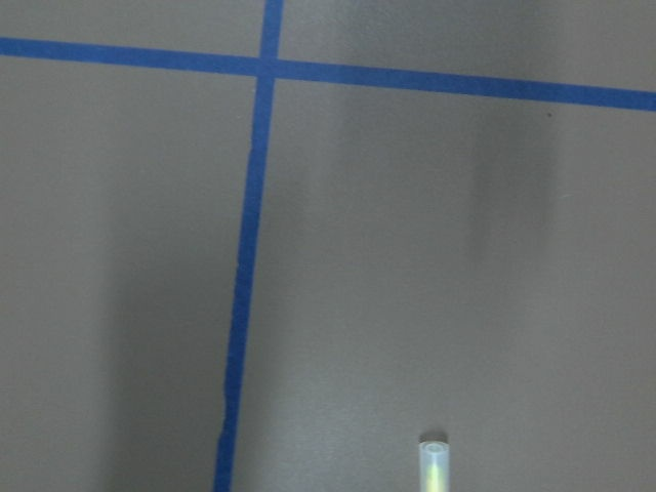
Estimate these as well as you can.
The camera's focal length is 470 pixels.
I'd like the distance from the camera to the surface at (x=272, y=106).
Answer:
About 0.258 metres
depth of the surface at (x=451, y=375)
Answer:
About 0.263 metres
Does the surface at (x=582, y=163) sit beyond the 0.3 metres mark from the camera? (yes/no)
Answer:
No
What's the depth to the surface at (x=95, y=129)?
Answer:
About 0.263 metres
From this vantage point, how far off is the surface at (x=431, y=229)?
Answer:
About 0.258 metres
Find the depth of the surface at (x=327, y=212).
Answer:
About 0.260 metres
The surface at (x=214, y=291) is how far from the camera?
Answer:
About 0.266 metres
